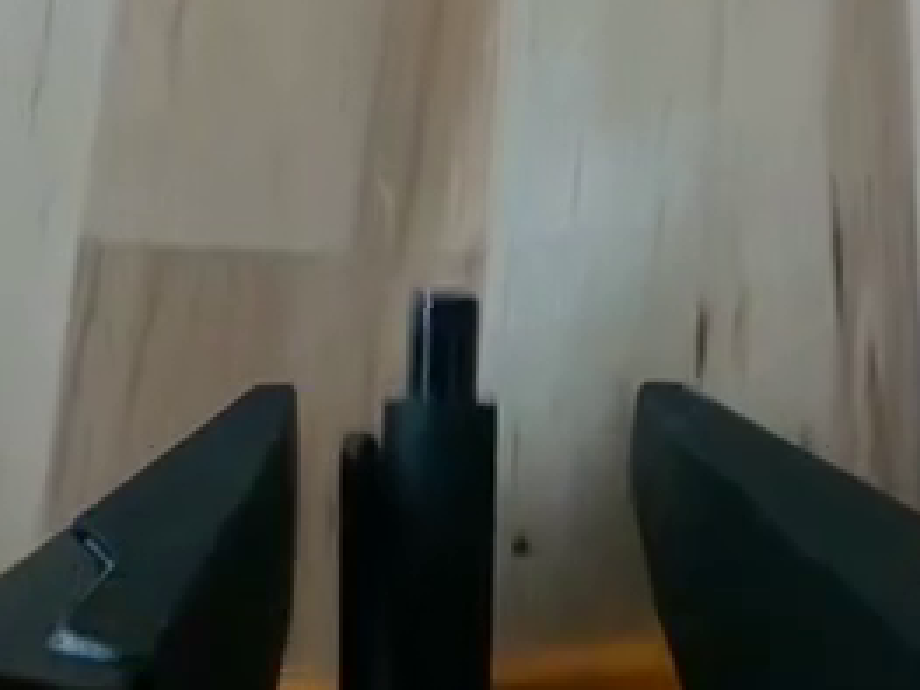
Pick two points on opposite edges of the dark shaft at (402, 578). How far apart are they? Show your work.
Actual size ≈ 1.3 cm
Opposite edges: (339, 578), (489, 580)
Apparent size = sqrt((489 - 339)^2 + (580 - 578)^2) = 150 px
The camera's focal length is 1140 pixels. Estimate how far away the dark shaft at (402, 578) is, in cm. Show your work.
Distance from the camera = focal length * actual size / apparent size = 1140 * 1.3 / 150 = 9.9 cm
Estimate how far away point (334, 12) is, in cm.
12.8
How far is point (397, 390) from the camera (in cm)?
11.7
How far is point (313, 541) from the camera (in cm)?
11.4
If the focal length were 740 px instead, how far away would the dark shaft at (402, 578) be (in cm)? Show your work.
Distance from the camera = focal length * actual size / apparent size = 740 * 1.3 / 150 = 6.4 cm
